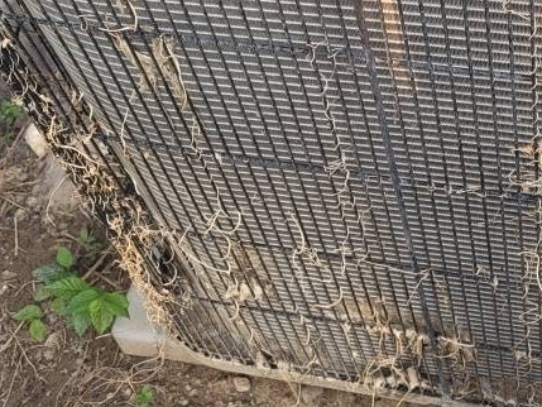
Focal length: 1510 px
For the green leafy plant located at (71, 298), the width is 0.09 metres.
The distance from the green leafy plant located at (71, 298) to the metal mesh side panel located at (466, 142) is 0.55 metres.
Between the metal mesh side panel located at (466, 142) and the green leafy plant located at (71, 298), the lens is nearest to the metal mesh side panel.
